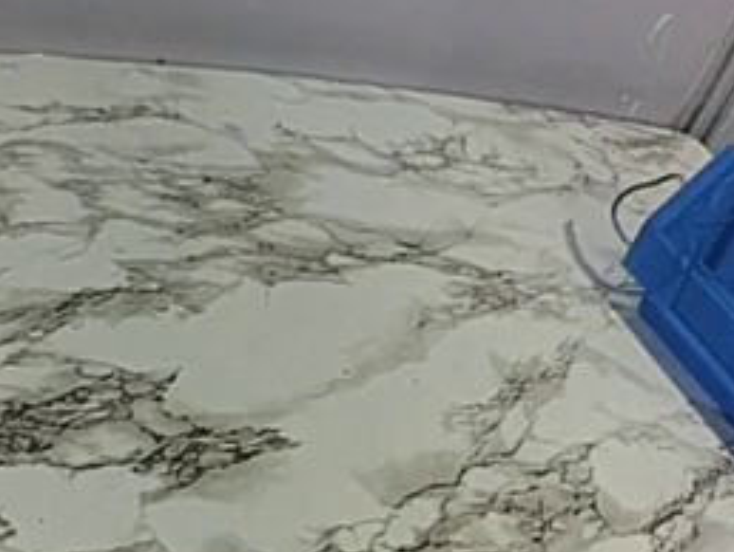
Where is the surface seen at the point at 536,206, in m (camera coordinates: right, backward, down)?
(0.111, -0.623, -0.046)

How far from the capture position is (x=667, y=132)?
85.1cm

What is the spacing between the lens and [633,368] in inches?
20.07

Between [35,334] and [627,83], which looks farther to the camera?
[627,83]

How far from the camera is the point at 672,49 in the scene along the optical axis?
848mm

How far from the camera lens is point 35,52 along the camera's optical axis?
562mm

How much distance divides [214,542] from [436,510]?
96mm

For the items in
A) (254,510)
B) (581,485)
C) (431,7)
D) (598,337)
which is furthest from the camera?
(431,7)

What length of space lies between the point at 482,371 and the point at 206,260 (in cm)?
14.2

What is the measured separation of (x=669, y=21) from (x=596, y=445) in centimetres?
51.7

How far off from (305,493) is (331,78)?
0.388 m

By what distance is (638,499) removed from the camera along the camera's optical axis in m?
0.421

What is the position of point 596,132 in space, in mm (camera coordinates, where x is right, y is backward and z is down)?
(190, -781, -121)

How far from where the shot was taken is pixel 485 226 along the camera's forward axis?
57.6 cm

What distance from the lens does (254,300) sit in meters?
0.441

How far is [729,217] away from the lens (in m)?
0.542

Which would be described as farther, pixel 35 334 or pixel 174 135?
pixel 174 135

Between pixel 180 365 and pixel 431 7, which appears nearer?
pixel 180 365

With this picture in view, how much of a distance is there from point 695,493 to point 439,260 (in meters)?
0.185

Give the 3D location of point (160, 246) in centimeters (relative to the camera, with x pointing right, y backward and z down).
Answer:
(-9.8, -44.9, -1.5)

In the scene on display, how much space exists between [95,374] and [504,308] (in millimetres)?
230

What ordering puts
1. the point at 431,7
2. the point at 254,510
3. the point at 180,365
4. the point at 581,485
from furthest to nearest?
1. the point at 431,7
2. the point at 581,485
3. the point at 180,365
4. the point at 254,510

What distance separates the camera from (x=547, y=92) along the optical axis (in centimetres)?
81.3
